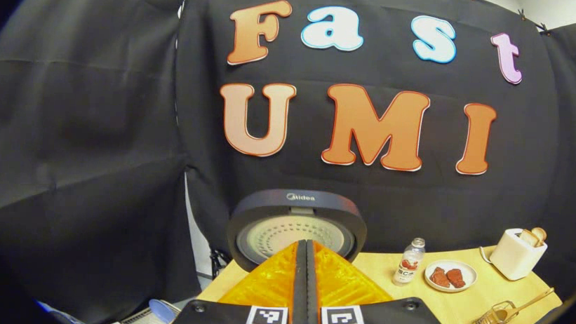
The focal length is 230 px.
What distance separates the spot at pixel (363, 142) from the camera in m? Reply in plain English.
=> The camera is separated from the spot at pixel (363, 142) by 0.744 meters.
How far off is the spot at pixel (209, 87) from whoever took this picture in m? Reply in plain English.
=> Measured from the camera, the spot at pixel (209, 87) is 0.917 meters away.
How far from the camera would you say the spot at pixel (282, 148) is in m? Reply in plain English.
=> Along the camera's viewing axis, the spot at pixel (282, 148) is 0.838 meters out.
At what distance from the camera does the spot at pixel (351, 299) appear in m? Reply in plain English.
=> Looking through the camera, the spot at pixel (351, 299) is about 0.081 meters away.
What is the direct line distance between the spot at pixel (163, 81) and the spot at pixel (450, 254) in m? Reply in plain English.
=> The distance separating the spot at pixel (163, 81) and the spot at pixel (450, 254) is roughly 1.481 meters.
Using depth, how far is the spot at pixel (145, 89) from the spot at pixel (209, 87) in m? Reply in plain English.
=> A straight line from the spot at pixel (145, 89) to the spot at pixel (209, 87) would be 0.297 meters long.
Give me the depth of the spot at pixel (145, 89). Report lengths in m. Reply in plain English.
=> The spot at pixel (145, 89) lies at roughly 0.724 meters from the camera.
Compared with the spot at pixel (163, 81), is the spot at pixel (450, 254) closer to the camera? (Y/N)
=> Y
